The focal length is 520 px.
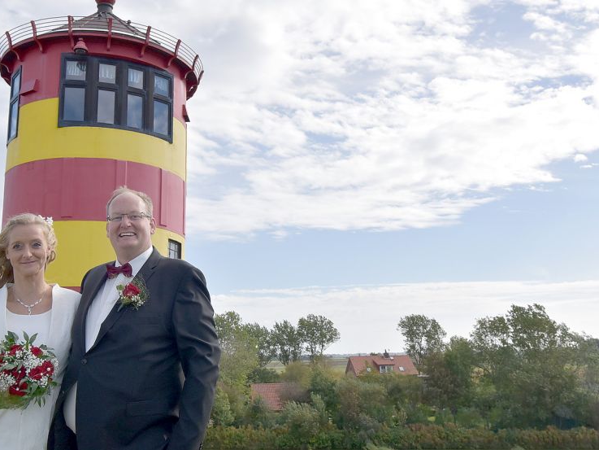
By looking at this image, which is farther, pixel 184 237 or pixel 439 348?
pixel 439 348

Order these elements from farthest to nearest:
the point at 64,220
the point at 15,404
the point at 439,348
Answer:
the point at 439,348 → the point at 64,220 → the point at 15,404

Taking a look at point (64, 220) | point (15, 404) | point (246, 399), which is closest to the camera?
point (15, 404)

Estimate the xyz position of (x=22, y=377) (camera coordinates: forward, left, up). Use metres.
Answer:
(2.83, 1.54, -0.84)

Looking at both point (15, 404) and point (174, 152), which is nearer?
point (15, 404)

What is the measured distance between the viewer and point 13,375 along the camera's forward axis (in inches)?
111

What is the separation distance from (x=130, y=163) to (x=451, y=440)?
25.4 meters

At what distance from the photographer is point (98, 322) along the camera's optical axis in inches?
115

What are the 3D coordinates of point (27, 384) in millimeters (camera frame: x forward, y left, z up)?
(2846, 1524, -891)

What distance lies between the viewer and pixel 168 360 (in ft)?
9.13

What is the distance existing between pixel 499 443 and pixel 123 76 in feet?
90.6

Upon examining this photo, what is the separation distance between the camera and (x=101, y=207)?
8.97m

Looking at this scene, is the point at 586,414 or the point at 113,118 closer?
the point at 113,118

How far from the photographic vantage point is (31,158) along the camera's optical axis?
9107mm

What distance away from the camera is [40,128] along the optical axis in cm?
913

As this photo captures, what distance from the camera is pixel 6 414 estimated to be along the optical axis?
9.65 ft

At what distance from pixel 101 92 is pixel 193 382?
8.01 meters

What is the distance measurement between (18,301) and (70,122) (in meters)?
6.73

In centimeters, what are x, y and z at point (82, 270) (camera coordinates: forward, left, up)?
(880, 373, -78)

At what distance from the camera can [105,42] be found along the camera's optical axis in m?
9.34

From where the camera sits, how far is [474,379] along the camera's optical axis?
32.5 m

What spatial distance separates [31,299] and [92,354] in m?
0.71

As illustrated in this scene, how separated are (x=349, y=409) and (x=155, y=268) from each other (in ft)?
92.5
